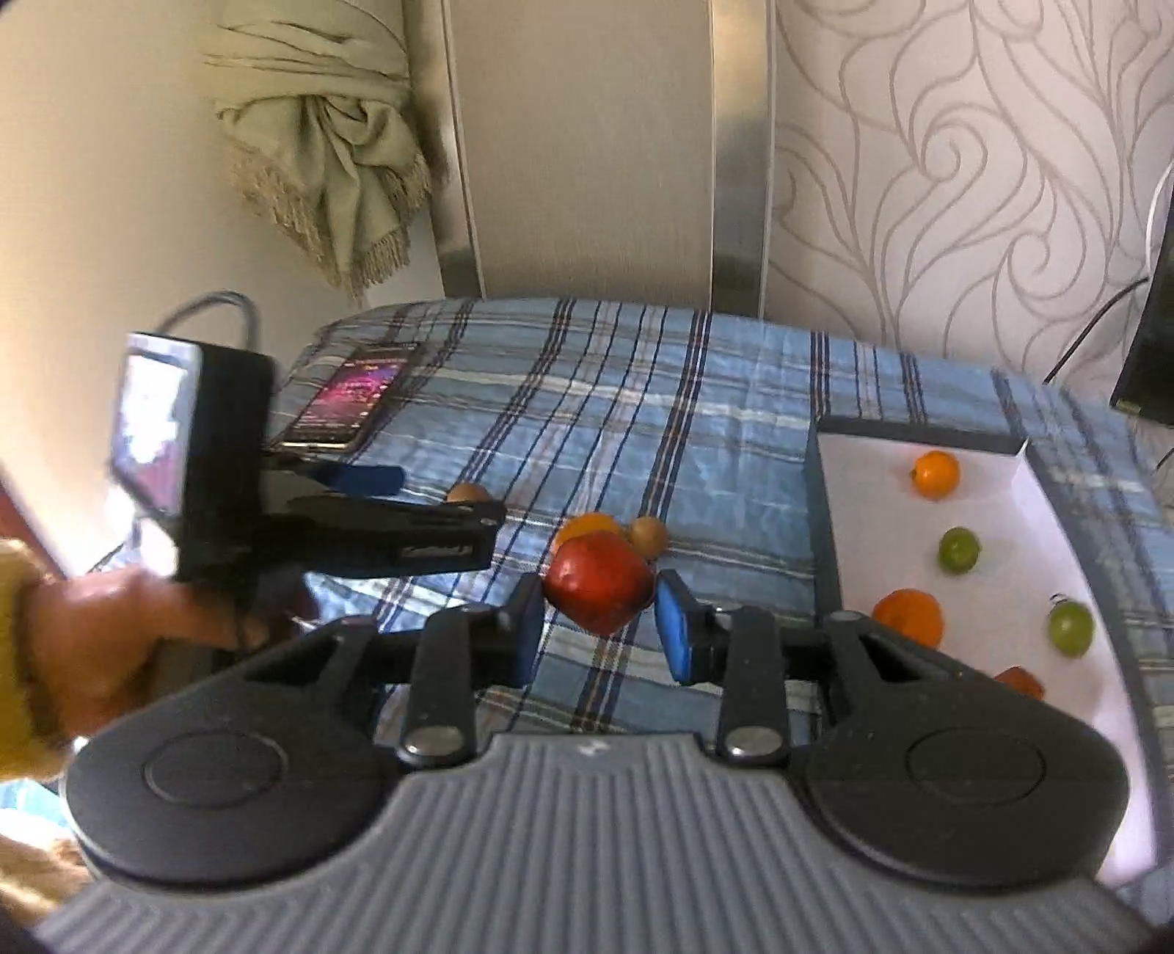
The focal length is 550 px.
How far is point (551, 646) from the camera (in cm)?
25.7
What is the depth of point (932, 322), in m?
0.534
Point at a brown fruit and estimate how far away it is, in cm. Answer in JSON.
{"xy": [650, 534], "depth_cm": 29.0}
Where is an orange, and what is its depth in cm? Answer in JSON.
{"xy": [907, 610], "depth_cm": 21.1}
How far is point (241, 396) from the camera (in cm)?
14.1
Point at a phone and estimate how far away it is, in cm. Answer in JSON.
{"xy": [340, 415], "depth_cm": 41.8}
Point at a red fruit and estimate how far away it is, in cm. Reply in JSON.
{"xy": [596, 581], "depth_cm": 12.8}
